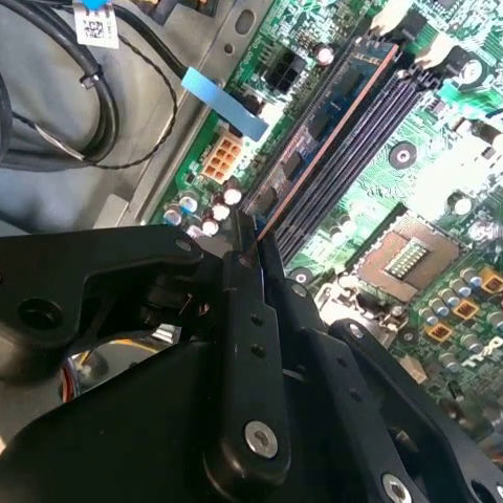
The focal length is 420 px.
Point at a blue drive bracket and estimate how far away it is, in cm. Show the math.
Position in the image: (252, 126)
Opposite edges: (186, 75), (262, 134)
Span in pixels = √((262 − 186)² + (134 − 75)²) = 96 px
Physical span ≈ 3.5 cm
Depth = focal length × physical span / span in pixels = 420 × 3.5 / 96 = 15.3 cm
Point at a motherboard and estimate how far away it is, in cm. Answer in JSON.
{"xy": [406, 173], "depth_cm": 18.2}
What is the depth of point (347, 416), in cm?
7.4
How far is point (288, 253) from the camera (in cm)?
19.7
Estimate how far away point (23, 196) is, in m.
0.20
